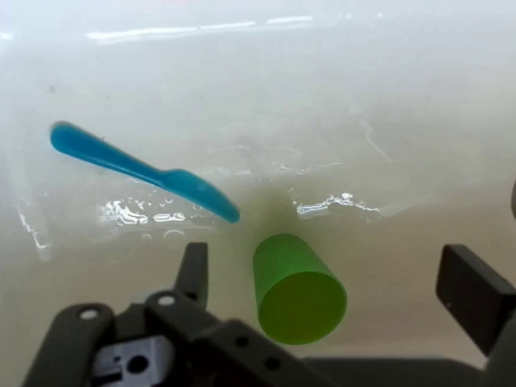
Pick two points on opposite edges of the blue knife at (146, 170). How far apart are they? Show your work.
Actual size ≈ 17.0 cm
Edges: (50, 131), (237, 208)
Size in the image = sqrt((237 - 50)^2 + (208 - 131)^2) = 202 px
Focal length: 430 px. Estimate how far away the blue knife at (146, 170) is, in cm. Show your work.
Distance = focal length * actual size / size in the image = 430 * 17.0 / 202 = 36.2 cm
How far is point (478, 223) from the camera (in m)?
0.441
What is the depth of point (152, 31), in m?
0.324
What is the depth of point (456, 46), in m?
0.358
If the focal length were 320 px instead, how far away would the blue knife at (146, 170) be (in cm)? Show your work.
Distance = focal length * actual size / size in the image = 320 * 17.0 / 202 = 26.9 cm
